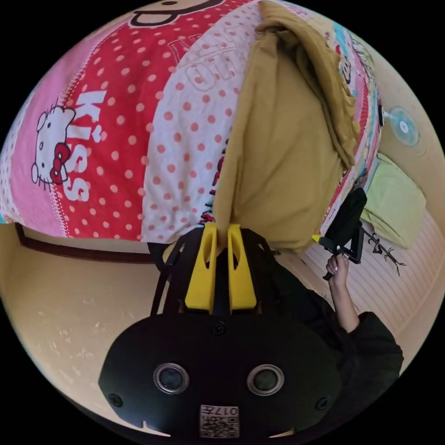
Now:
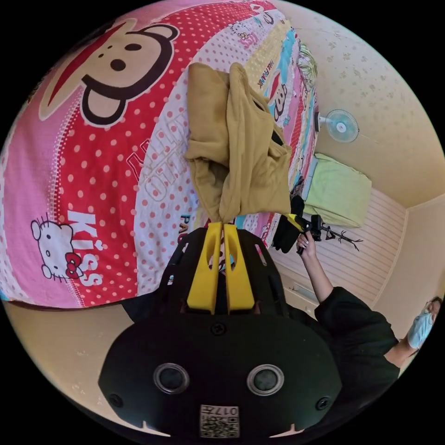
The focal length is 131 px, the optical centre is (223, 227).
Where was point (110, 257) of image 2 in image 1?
[105, 154]
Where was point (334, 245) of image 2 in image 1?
[378, 262]
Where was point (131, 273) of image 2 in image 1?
[133, 194]
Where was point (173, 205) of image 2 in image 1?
[223, 106]
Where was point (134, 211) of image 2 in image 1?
[161, 94]
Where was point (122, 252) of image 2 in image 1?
[124, 151]
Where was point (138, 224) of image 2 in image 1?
[161, 114]
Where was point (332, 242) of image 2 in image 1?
[377, 258]
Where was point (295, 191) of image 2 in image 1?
[359, 182]
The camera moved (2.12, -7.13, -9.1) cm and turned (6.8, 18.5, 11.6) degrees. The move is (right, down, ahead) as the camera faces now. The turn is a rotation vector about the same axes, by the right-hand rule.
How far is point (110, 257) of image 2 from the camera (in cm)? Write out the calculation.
Match in image 1: (105, 154)
Lens distortion: too large to triangulate
Estimated depth ≈ 13.2 cm
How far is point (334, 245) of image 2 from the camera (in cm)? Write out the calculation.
Match in image 1: (378, 262)
Lens distortion: too large to triangulate
Estimated depth ≈ 184.5 cm
